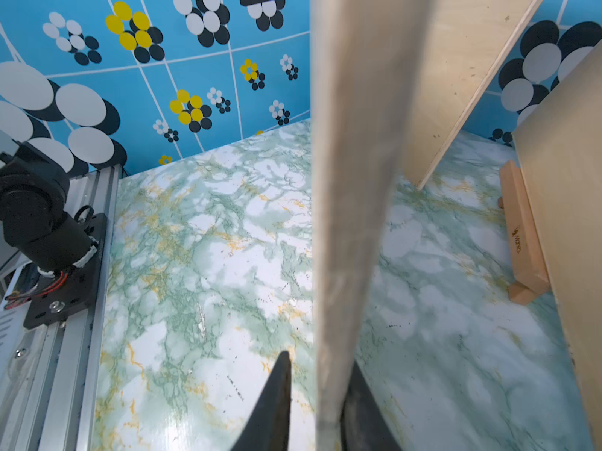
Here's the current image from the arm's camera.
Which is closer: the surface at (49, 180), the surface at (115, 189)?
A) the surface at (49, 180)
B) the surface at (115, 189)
A
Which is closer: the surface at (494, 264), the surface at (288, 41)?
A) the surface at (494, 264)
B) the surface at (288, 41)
A
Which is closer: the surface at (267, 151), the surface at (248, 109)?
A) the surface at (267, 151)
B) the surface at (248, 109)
A
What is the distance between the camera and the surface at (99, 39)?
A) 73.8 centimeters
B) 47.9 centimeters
B
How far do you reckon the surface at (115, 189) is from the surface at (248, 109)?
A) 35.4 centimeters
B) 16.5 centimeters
A
